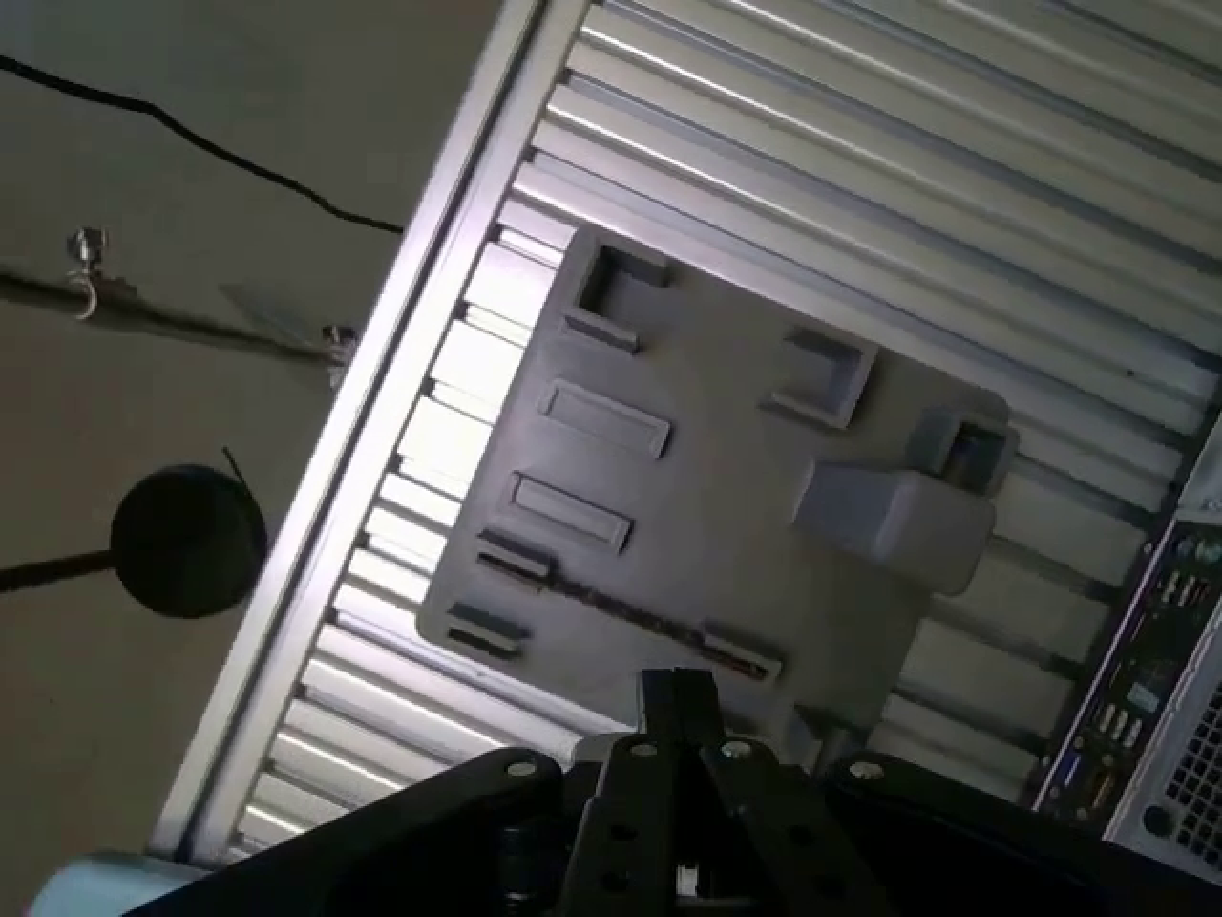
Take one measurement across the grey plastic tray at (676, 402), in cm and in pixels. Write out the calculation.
True size ≈ 21.5 cm
Edges: (497, 428), (925, 607)
Size in the image = √((925 − 497)² + (607 − 428)²) = 464 px
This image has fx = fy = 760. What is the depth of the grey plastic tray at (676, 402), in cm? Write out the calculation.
Depth = focal length × true size / size in the image = 760 × 21.5 / 464 = 35.2 cm
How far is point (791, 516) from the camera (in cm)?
34.7
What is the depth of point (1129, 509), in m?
0.353
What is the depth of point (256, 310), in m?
1.176
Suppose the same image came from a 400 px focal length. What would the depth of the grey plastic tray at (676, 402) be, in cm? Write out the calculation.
Depth = focal length × true size / size in the image = 400 × 21.5 / 464 = 18.5 cm
